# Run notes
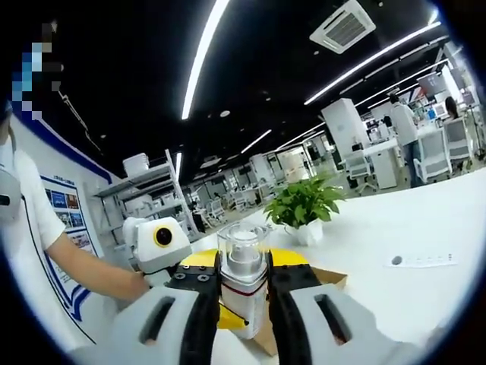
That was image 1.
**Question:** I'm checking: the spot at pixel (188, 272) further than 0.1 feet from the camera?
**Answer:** yes

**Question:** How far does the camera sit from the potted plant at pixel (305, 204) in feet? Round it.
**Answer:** 2 feet

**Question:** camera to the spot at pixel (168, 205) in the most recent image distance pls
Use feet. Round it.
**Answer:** 7 feet

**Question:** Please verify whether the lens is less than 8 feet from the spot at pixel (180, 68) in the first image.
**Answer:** yes

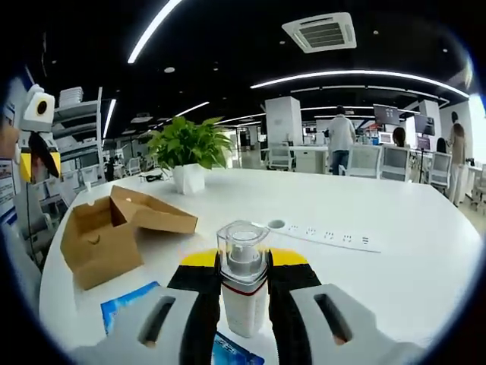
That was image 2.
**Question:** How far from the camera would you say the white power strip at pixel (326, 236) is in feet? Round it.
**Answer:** 1 foot

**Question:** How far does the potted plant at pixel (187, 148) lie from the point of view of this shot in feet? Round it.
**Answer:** 2 feet

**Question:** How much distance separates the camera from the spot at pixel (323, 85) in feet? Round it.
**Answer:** 13 feet

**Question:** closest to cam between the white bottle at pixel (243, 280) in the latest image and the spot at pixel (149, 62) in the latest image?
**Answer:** the white bottle at pixel (243, 280) in the latest image

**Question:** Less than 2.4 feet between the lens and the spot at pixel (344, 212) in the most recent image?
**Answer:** yes

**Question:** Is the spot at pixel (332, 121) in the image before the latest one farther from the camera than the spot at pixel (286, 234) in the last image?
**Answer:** yes

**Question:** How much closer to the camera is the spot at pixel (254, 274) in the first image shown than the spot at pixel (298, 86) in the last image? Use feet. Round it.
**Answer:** 14 feet

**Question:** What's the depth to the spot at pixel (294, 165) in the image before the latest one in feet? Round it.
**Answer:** 19 feet

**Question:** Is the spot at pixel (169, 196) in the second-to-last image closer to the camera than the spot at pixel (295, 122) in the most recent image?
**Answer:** yes

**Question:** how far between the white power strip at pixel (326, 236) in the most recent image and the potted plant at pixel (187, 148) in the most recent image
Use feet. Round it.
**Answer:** 2 feet

